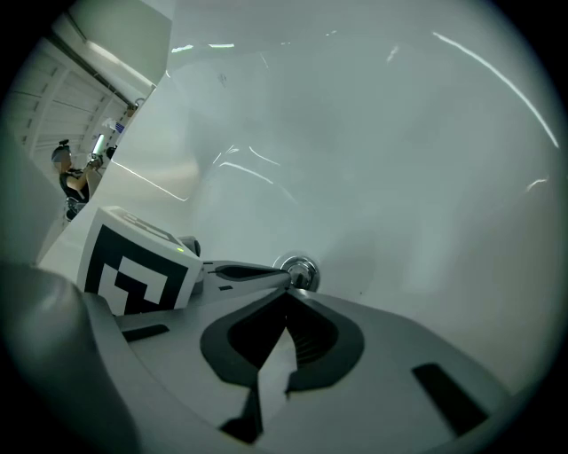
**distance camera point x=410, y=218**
Roughly 11.0cm from the viewpoint.

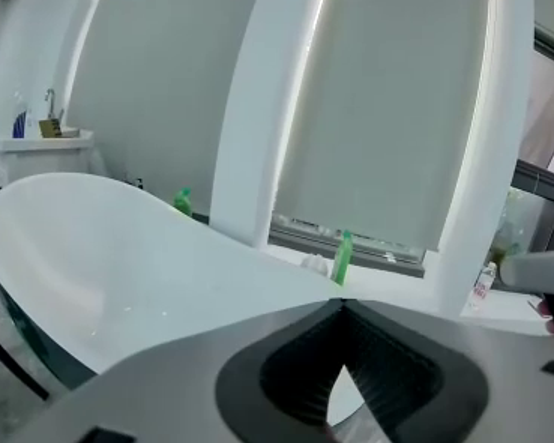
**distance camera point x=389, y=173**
Roughly 80.5cm from the viewpoint.

